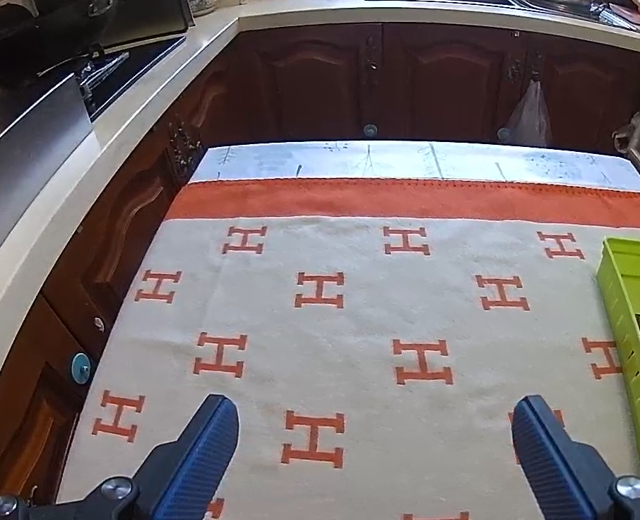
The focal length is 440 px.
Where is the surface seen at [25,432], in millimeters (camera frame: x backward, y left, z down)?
(-339, 304, 166)

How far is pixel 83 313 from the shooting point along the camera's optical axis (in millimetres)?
464

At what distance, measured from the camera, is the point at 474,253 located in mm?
424

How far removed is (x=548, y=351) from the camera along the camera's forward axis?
33.2 centimetres

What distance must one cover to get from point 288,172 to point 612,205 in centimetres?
42.8

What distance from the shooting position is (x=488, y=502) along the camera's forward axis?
251mm

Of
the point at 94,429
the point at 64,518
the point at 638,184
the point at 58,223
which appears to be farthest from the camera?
the point at 638,184

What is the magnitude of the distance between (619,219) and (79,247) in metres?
0.651

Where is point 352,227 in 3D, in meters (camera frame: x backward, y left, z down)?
(-0.469, -0.035, -0.035)

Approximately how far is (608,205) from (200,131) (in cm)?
72.3

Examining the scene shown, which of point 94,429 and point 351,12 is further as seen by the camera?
point 351,12

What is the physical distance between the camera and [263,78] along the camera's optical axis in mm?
1023

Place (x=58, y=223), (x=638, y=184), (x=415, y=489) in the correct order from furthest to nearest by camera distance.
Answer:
(x=638, y=184)
(x=58, y=223)
(x=415, y=489)

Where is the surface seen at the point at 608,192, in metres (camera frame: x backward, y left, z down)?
(-0.481, -0.379, -0.095)

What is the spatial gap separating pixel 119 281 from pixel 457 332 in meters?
0.437

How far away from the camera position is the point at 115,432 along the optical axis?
0.318m

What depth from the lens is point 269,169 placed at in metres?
0.576

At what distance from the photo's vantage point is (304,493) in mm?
275

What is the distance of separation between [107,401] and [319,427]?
19.2 cm

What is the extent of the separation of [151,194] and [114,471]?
1.451ft

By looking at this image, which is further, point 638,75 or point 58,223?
point 638,75

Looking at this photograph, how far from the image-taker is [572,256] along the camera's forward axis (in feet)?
1.337

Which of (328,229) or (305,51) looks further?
(305,51)
